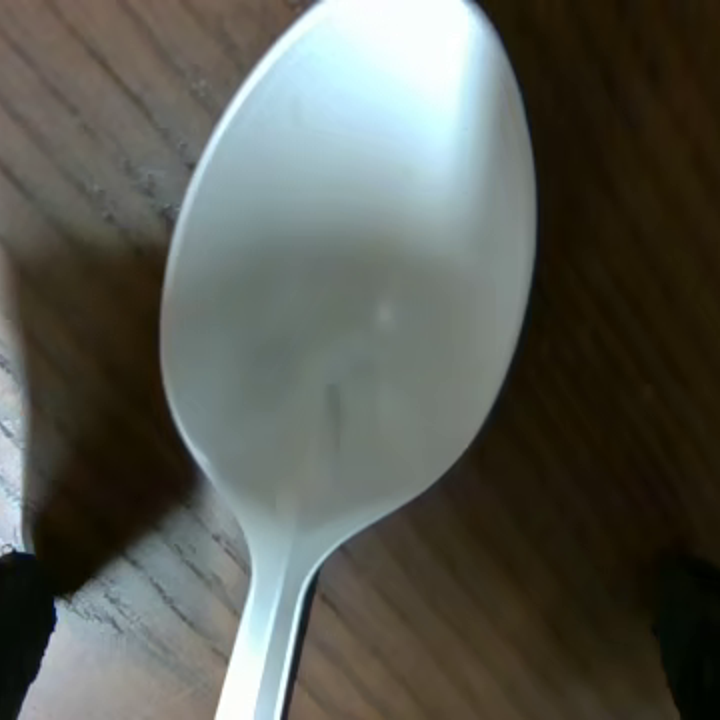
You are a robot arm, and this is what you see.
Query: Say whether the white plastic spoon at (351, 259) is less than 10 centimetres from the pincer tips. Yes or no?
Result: yes
